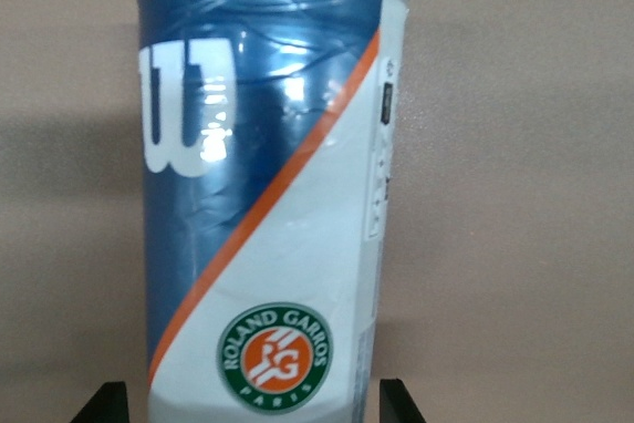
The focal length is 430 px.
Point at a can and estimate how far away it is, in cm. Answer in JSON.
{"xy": [271, 63], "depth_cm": 9.1}
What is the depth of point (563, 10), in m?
0.162
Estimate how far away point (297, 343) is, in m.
0.107
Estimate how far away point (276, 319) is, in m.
0.104
